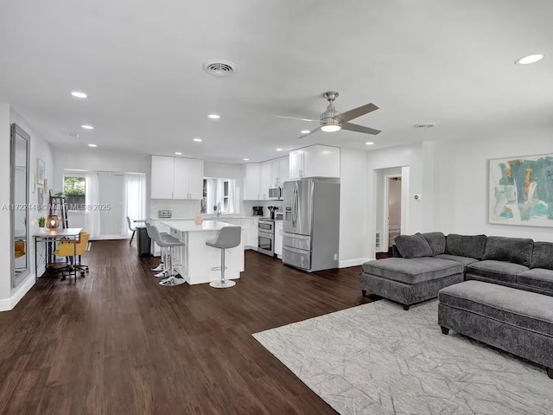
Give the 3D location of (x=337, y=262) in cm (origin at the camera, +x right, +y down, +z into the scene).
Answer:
(129, 116, 621)

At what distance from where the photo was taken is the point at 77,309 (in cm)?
372

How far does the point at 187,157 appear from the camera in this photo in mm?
7723

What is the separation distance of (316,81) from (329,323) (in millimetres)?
2612

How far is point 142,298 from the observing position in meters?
4.13

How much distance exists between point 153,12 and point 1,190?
3411mm

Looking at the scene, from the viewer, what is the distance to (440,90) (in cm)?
301

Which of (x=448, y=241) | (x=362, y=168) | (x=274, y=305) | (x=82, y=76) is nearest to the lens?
(x=82, y=76)

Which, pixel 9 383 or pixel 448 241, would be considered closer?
pixel 9 383

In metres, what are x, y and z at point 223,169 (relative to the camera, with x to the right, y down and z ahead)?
(-1.60, -1.13, 8.80)

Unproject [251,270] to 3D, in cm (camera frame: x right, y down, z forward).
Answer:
(-52, 127, 596)

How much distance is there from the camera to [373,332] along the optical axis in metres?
3.16

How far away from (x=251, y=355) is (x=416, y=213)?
4373mm

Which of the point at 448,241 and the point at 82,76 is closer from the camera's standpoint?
the point at 82,76

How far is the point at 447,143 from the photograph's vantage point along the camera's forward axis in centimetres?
548

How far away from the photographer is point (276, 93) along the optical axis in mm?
3107

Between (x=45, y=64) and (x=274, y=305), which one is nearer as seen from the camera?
(x=45, y=64)

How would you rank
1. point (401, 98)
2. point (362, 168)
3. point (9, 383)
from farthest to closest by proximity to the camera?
point (362, 168) → point (401, 98) → point (9, 383)

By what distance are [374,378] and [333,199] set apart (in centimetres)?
405

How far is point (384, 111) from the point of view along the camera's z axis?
12.1 feet

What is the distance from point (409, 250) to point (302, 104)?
2.81 meters

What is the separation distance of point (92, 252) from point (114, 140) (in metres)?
3.39

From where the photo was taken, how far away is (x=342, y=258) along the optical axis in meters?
6.35
